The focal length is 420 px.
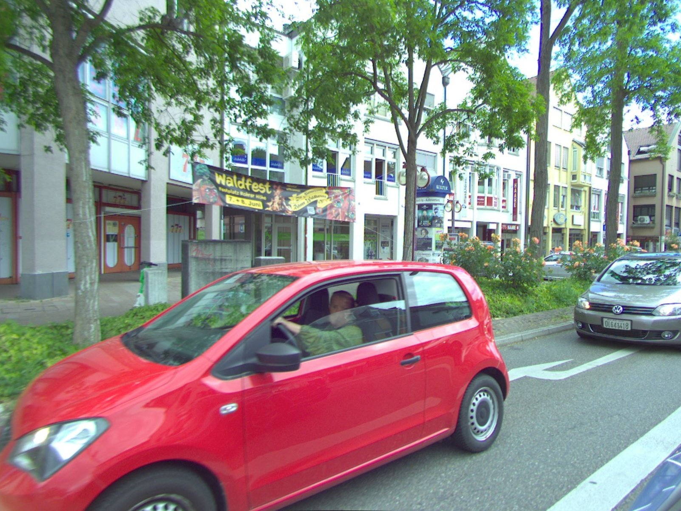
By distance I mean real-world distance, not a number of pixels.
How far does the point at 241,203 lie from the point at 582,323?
600cm

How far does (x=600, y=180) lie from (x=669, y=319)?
40.5 metres

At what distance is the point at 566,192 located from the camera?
1433 inches

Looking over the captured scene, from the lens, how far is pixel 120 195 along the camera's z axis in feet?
54.9

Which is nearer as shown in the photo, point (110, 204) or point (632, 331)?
point (632, 331)

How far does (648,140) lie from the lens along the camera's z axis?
49130 millimetres

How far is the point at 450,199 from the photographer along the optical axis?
23.4 m

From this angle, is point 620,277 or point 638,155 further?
point 638,155

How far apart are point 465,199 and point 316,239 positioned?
10.3m

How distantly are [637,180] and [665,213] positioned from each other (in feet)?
15.2

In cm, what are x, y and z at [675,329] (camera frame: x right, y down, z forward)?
(507, 108, 641)

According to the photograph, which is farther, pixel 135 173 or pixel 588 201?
pixel 588 201

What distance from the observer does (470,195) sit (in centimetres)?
2823

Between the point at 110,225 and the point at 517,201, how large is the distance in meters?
26.5

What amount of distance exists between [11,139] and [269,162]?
11167 mm

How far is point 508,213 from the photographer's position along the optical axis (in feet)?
102

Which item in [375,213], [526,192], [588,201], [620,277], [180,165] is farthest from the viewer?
[588,201]

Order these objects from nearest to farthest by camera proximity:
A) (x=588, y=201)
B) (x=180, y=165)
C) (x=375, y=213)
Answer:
(x=180, y=165), (x=375, y=213), (x=588, y=201)

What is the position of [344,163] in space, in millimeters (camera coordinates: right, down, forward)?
(175, -4675, 22260)

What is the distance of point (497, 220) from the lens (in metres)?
29.2

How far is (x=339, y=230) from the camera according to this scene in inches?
1177

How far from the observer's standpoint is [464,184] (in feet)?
89.1

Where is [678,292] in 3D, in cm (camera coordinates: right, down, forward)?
(527, 56, 659)
